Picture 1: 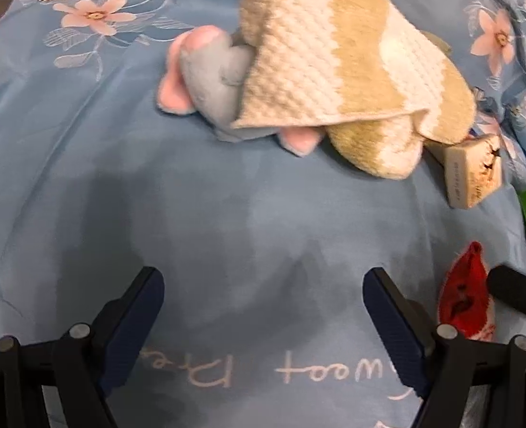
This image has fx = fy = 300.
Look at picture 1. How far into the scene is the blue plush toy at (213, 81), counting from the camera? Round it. 6 in
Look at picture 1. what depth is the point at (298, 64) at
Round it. 5 in
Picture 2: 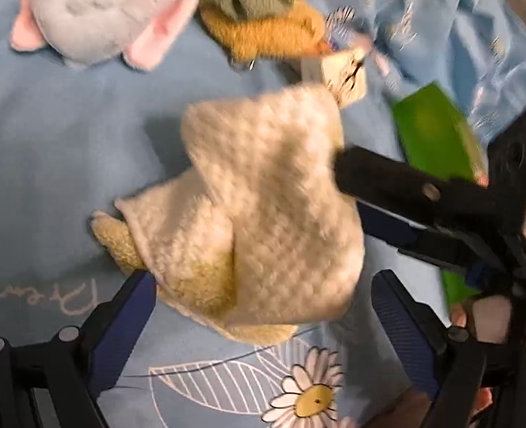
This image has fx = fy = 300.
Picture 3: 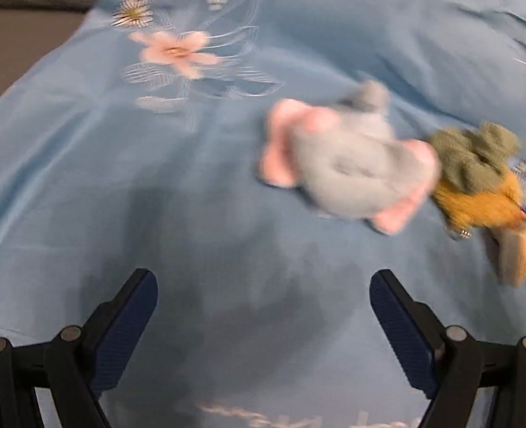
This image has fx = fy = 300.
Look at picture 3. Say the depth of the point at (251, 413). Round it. 5 in
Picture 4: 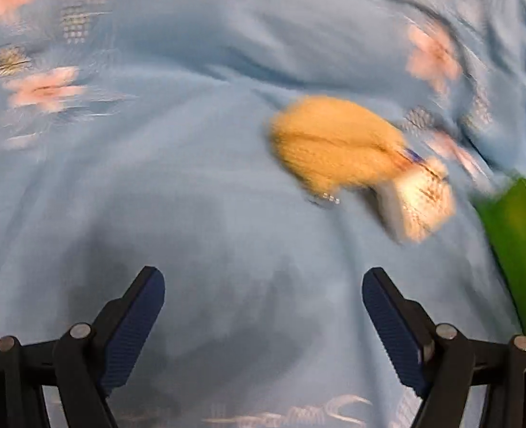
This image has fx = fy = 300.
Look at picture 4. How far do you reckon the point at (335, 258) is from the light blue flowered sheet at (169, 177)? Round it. 6 in
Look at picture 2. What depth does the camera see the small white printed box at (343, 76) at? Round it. 9 in
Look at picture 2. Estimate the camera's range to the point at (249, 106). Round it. 4 in
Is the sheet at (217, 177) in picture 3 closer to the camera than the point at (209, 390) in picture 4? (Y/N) N
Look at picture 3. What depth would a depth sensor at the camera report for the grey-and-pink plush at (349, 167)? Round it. 7 in
